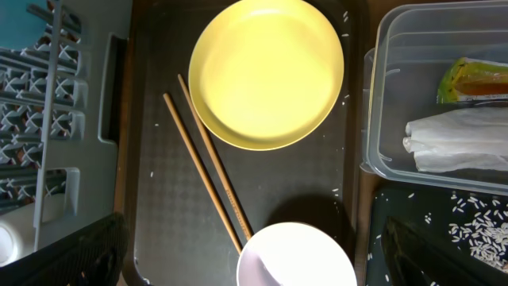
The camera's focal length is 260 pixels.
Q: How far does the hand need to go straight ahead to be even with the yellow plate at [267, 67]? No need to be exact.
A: Around 26 centimetres to go.
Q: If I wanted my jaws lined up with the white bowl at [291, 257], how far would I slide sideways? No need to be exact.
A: It comes to 5 centimetres right.
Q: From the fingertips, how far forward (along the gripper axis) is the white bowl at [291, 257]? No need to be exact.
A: Estimated 14 centimetres.
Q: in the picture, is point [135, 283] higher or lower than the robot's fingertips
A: In the picture, point [135, 283] appears lower than the robot's fingertips.
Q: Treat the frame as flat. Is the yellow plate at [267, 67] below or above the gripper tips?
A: The yellow plate at [267, 67] appears above the gripper tips in the frame.
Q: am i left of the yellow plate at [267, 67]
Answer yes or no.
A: Yes
